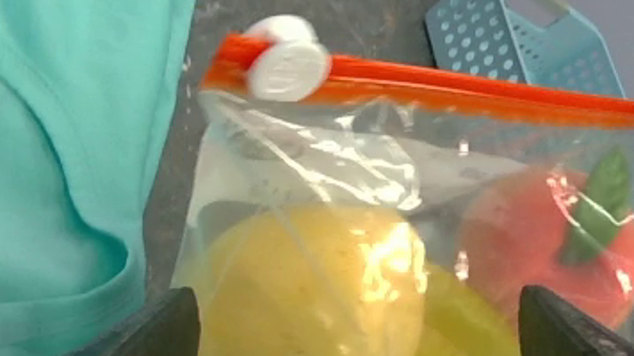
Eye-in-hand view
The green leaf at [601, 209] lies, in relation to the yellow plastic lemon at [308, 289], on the right side of it in the image.
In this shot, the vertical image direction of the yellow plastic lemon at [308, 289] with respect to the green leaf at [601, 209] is down.
